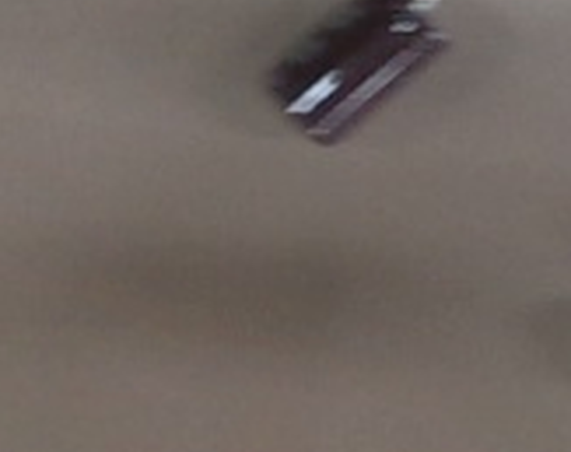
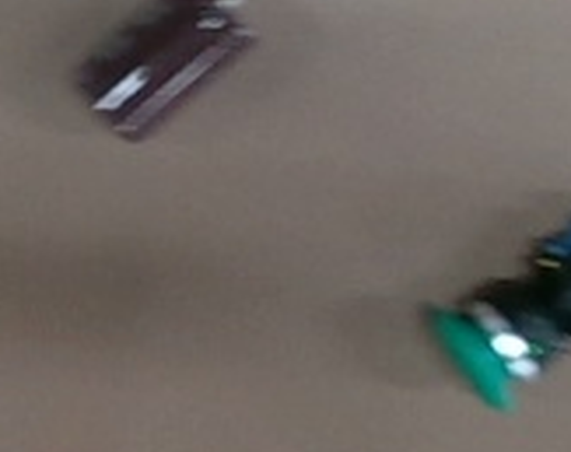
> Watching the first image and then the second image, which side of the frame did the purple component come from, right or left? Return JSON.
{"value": "right"}
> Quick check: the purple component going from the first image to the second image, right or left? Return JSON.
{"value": "left"}
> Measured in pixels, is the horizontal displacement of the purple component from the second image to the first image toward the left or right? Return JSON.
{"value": "right"}
